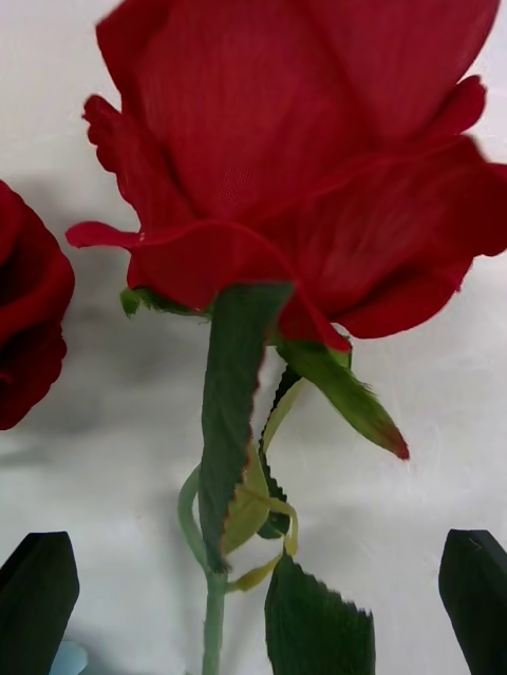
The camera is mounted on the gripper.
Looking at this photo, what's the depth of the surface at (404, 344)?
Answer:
Around 12.7 centimetres.
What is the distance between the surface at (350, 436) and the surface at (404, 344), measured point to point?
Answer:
Around 3.4 centimetres.
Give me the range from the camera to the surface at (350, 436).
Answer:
Around 13.4 centimetres.
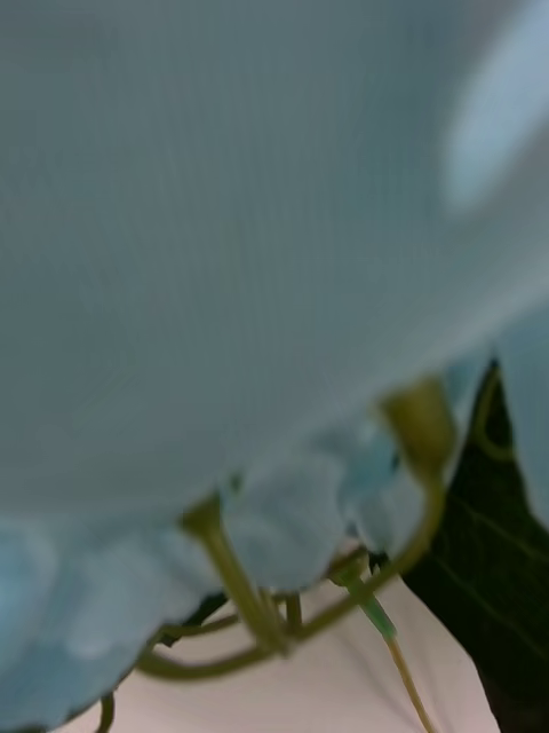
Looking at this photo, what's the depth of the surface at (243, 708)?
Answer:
Around 15.6 centimetres.
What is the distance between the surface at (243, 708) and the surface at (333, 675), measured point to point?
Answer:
Around 3.5 centimetres.
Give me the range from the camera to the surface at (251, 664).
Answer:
Around 14.6 centimetres.
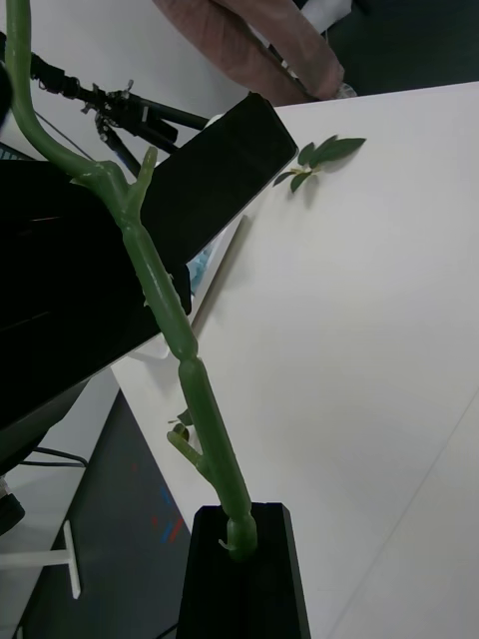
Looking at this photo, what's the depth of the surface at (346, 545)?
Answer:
Around 41.8 centimetres.
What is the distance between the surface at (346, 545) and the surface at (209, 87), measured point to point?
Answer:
Around 262.8 centimetres.
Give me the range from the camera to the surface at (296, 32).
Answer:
Around 153.6 centimetres.
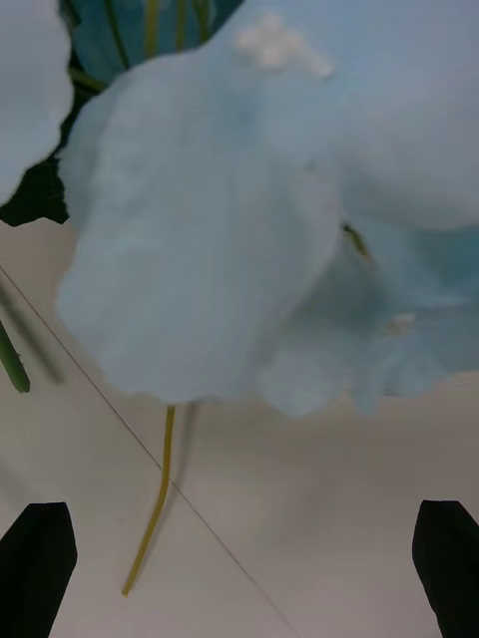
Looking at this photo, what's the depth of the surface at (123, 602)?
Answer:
Around 20.5 centimetres.
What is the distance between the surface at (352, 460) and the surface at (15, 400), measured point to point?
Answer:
Around 14.4 centimetres.
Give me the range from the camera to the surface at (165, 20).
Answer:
Around 11.2 centimetres.
